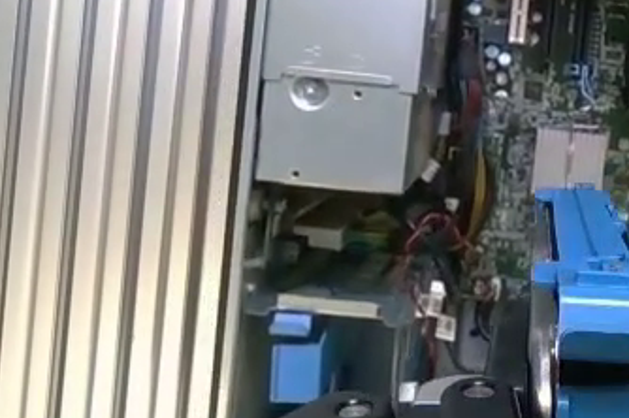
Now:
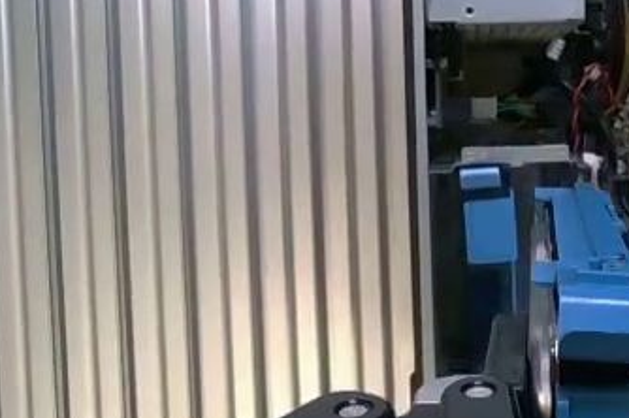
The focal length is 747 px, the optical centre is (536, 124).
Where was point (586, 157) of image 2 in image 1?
[432, 285]
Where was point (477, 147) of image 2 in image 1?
[292, 295]
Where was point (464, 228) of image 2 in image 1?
[270, 369]
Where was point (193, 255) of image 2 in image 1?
[66, 315]
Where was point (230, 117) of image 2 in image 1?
[118, 190]
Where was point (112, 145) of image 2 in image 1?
[1, 203]
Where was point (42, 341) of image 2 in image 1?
out of view
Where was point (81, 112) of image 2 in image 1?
out of view
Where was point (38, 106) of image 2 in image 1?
out of view
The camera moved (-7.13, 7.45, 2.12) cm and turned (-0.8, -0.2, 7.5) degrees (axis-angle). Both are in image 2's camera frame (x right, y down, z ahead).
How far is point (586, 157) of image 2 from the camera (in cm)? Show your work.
Match in image 1: (432, 285)
Lens distortion: small
Without the rotation = (432, 285) rotated by (0.8, 0.2, -7.5) degrees = (456, 286)
Shift in x = 456 - 586 = -130 px
Pixels from centre = 456 - 536 = -80 px
Depth = (focal length * move right - pixels from centre * move ahead) / shift = (747 * (-7.13) - (-80) * 2.12) / (-130) = (-5326.11 - (-169.6)) / (-130) = -5156.51 / (-130) = 39.7 cm
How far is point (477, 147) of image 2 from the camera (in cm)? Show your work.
Match in image 1: (292, 295)
Lens distortion: small
Without the rotation = (292, 295) rotated by (0.8, 0.2, -7.5) degrees = (319, 314)
Shift in y = 314 - 147 = 167 px
Pixels from centre = 314 - 124 = 190 px
Depth = (focal length * move down - pixels from centre * move ahead) / shift = (747 * 7.45 - 190 * 2.12) / 167 = (5565.15 - 402.8) / 167 = 5162.35 / 167 = 30.9 cm
